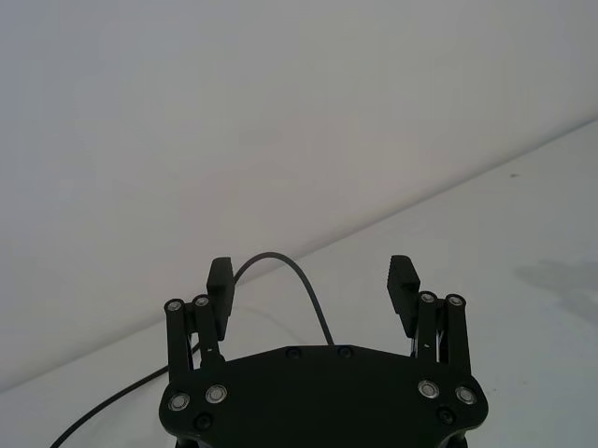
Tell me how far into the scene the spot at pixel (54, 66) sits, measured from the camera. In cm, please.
26.7
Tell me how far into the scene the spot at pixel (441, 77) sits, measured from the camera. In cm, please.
48.1
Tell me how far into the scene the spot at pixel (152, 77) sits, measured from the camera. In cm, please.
30.5
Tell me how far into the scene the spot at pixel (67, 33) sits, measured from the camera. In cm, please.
26.5
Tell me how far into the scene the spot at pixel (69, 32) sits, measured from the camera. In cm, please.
26.5
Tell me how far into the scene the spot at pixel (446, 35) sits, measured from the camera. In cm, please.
45.2
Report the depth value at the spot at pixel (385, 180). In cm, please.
49.8
